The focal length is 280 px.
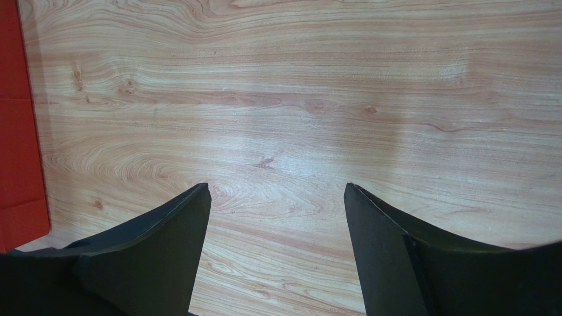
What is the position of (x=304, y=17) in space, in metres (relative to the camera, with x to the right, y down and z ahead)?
(0.024, -0.124, 0.251)

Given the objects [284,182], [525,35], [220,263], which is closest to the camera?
[525,35]

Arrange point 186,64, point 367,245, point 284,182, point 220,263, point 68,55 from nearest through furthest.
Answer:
point 367,245
point 284,182
point 186,64
point 220,263
point 68,55

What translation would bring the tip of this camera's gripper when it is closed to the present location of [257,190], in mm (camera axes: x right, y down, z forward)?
(-20, 18, 144)

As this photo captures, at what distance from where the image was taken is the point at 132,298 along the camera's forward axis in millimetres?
72

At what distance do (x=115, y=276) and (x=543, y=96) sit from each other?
272 mm

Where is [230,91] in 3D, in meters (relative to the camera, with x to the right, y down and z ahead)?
(-0.048, -0.066, 0.288)

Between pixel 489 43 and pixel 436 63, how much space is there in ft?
0.119

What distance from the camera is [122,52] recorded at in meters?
0.332

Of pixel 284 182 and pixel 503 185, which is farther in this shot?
pixel 284 182

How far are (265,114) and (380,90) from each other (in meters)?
0.107

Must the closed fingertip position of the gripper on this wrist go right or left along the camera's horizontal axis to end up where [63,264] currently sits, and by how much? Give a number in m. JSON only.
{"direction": "left", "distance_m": 0.037}

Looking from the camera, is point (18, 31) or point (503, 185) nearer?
point (503, 185)

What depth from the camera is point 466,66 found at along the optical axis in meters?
0.212

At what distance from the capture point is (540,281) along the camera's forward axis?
0.041 meters

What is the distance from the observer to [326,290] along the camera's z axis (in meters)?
0.281

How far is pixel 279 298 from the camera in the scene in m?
0.303

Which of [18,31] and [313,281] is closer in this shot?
[313,281]

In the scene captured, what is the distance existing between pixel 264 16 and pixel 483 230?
10.34 inches

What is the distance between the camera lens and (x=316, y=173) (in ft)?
0.878

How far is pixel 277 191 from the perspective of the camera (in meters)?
0.286

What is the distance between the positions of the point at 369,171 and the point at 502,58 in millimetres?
127

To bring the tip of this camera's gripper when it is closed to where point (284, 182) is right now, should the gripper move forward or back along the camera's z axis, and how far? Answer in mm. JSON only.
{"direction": "forward", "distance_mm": 131}

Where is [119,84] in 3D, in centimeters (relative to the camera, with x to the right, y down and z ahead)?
(-19.2, -8.8, 34.2)

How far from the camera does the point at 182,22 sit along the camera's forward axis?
29.6 centimetres

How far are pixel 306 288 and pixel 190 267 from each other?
20.5 centimetres

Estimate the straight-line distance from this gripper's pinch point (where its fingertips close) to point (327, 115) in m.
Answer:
0.128
